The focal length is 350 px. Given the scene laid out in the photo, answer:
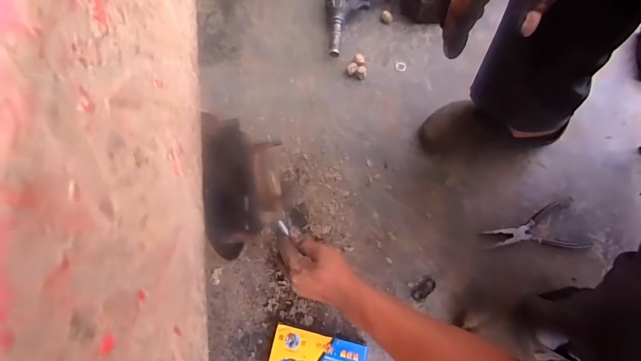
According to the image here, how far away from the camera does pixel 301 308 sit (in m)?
0.618

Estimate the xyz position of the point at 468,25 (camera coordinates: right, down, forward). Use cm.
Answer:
(10.6, -11.1, 25.0)

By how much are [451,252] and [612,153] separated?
0.371m

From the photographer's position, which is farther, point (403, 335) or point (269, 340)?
point (269, 340)

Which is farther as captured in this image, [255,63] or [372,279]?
[255,63]

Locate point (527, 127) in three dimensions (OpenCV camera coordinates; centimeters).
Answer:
(35.1, -9.0, 59.7)

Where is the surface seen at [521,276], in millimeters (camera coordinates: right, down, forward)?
(344, 164, 600)

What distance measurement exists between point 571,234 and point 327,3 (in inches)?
25.64

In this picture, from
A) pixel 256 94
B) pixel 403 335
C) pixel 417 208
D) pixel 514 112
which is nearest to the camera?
pixel 403 335

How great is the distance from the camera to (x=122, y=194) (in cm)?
6.1

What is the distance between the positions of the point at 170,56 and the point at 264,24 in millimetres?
763

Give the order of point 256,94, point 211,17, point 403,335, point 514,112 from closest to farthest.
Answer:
point 403,335, point 514,112, point 256,94, point 211,17

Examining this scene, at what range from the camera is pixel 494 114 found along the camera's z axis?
1.985 feet

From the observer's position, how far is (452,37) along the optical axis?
26.2 cm

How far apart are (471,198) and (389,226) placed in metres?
0.166

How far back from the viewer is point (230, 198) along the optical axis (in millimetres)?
381

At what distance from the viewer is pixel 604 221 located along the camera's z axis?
637 mm

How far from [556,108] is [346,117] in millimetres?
357

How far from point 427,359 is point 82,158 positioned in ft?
1.446

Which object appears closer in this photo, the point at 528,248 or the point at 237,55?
the point at 528,248

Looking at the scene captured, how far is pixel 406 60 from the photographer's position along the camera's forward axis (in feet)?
2.431

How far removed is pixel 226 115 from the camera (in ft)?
2.422

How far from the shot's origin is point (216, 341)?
2.012ft
